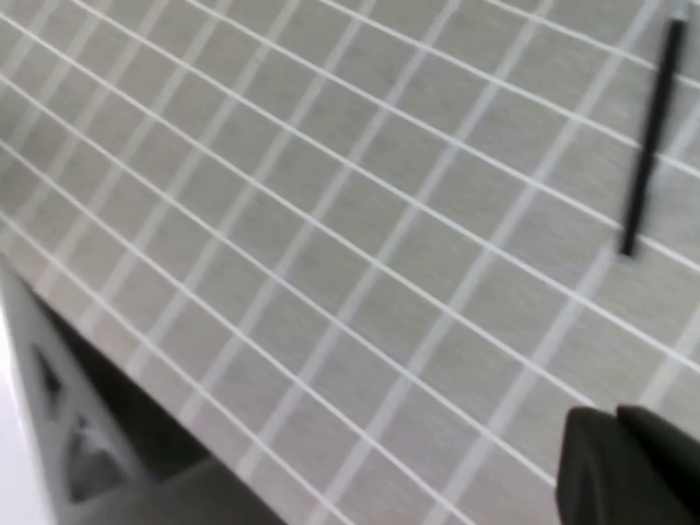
Looking at this photo, what's the depth of the pen, in millimetres? Number only. Write 'absent' for anything that's not in the picture.
338

How far back from the lens is point [523, 82], in millimetres? Number only.
368

Camera distance of point [121, 166], in millimetres? Number only.
442

